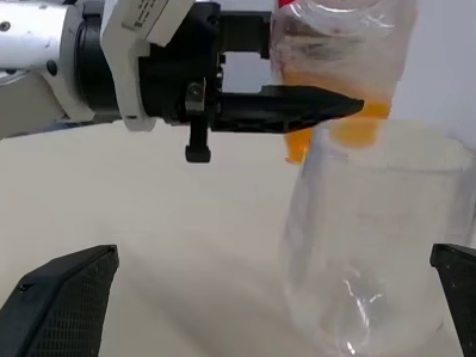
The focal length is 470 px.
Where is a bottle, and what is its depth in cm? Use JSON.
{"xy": [344, 20], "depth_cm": 19.4}
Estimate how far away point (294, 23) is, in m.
0.201
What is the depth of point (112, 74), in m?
0.220
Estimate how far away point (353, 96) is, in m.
0.228
